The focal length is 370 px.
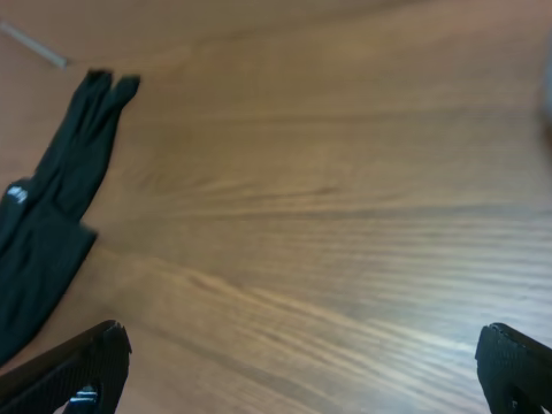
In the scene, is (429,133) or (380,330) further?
(429,133)

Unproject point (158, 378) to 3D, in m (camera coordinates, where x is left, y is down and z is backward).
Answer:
(0.128, 0.187, -0.415)

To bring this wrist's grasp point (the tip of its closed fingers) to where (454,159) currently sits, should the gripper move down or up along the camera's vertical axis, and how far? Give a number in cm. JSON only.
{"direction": "up", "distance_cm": 7.9}

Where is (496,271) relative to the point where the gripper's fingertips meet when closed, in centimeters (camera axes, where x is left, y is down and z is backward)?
(-17.0, 1.8, -19.1)

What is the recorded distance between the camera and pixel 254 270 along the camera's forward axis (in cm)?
40.5

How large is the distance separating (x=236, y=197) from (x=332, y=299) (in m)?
0.18

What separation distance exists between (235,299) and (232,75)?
33.5 centimetres

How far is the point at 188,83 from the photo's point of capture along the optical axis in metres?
0.61

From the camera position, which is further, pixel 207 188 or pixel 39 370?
pixel 207 188

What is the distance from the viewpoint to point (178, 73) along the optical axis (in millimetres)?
639

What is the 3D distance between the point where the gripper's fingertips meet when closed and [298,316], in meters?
0.27

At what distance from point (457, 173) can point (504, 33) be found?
16.2cm

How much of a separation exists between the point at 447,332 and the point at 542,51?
0.913 feet

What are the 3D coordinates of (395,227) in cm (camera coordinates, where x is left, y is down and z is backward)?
(-11.2, 1.9, -34.3)

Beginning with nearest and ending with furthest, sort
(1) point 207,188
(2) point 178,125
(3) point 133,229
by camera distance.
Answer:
(1) point 207,188, (3) point 133,229, (2) point 178,125

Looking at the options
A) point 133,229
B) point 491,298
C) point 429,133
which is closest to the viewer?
point 491,298

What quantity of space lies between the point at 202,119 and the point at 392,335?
0.40 meters

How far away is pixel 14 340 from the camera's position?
1.853 ft

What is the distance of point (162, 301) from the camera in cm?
45.6

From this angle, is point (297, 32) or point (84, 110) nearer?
point (297, 32)

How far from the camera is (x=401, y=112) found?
0.39 meters

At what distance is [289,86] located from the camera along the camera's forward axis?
489 millimetres

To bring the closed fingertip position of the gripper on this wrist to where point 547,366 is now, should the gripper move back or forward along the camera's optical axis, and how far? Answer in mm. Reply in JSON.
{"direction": "back", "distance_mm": 29}

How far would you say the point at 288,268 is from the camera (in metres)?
0.39

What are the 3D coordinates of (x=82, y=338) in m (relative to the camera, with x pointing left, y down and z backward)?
(0.041, 0.028, -0.083)

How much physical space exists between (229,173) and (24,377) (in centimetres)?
42.3

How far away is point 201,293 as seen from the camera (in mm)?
430
